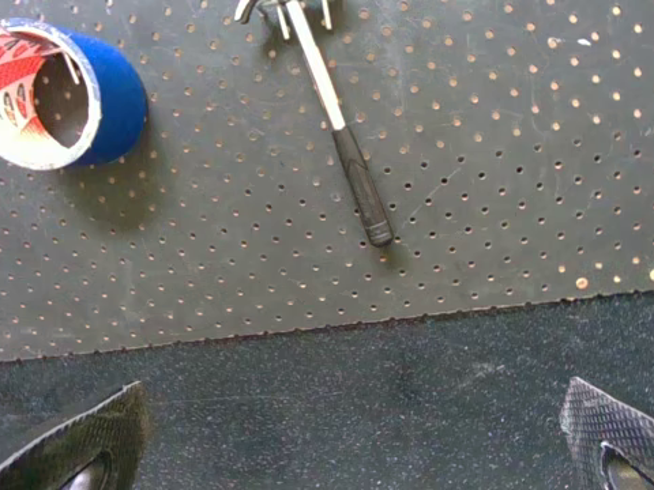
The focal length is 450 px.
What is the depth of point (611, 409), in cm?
8.3
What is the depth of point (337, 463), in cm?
25.5
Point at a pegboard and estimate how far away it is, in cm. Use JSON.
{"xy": [571, 121], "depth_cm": 29.1}
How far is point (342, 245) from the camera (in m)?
0.337
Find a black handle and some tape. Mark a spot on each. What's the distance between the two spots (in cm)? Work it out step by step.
Black handle: pixel (378, 229), depth ≈ 32.5 cm
Tape: pixel (11, 48), depth ≈ 27.5 cm
Offset across the image ≈ 25.5 cm
Depth offset = 32.5 - 27.5 = 5.0 cm
Straight-line distance = sqrt(offset across the image^2 + depth offset^2) = sqrt(25.5^2 + 5.0^2) = 26.0 cm
